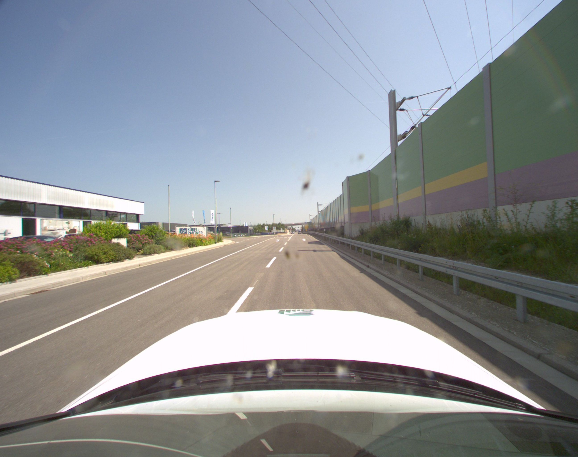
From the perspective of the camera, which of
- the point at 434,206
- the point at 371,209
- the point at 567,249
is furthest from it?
the point at 371,209

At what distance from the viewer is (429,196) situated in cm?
1025

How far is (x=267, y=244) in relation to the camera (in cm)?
2280

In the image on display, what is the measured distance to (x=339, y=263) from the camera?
9.55 metres

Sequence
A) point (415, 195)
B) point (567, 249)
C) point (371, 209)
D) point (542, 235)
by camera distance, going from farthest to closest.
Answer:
point (371, 209) → point (415, 195) → point (542, 235) → point (567, 249)

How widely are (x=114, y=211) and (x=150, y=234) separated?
2178 cm

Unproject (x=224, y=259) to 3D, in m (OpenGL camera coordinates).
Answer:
(-3.74, -1.76, -11.86)

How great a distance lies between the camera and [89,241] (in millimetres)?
11601

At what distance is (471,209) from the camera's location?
7850 millimetres

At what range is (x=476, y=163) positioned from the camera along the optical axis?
24.8 ft

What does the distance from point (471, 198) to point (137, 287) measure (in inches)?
454

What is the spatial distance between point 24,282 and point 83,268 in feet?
7.69

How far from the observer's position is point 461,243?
24.5 ft

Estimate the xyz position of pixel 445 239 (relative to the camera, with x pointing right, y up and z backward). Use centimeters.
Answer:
(569, -44, -805)

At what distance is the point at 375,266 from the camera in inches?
325

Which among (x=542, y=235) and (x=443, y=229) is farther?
(x=443, y=229)

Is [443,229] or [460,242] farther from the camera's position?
[443,229]

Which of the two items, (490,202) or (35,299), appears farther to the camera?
(490,202)

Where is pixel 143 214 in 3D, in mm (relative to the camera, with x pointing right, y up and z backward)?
(-26476, 2219, -38185)

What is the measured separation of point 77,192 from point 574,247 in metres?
39.6

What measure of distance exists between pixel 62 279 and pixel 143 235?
28.2ft

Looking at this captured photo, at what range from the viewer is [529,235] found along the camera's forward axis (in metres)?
5.56

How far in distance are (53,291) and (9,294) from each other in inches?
33.6
